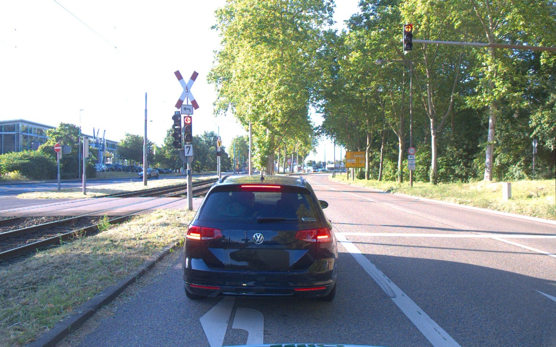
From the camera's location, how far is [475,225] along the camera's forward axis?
1406 centimetres

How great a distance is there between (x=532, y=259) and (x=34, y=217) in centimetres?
1440

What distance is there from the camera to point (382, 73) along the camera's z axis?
158 feet

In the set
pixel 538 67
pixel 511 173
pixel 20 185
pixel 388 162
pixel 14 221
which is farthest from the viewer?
pixel 388 162

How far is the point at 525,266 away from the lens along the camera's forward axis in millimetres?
7960

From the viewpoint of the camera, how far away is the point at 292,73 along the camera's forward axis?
3504 centimetres

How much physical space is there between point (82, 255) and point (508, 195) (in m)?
19.5

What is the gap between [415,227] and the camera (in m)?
13.5

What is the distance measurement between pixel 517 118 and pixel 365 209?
21.4m

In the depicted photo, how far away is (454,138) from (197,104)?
42492 mm

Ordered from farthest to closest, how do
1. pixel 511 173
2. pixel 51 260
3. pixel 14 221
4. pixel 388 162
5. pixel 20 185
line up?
1. pixel 388 162
2. pixel 20 185
3. pixel 511 173
4. pixel 14 221
5. pixel 51 260

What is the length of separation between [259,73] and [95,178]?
52596 mm

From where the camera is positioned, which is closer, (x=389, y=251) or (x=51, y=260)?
(x=51, y=260)

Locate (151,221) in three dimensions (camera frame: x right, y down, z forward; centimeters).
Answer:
(-364, 133, 1291)

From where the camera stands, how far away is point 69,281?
592 centimetres

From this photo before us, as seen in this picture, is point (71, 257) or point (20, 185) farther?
point (20, 185)

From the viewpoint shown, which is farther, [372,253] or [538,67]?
[538,67]

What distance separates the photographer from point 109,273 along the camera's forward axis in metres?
6.40

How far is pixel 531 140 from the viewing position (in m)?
34.8

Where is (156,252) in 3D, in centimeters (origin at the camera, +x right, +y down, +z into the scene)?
(-219, 135, 814)

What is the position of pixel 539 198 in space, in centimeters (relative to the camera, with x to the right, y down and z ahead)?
(1117, 117, 2036)

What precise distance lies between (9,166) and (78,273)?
60.8 meters

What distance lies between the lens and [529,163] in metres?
40.9
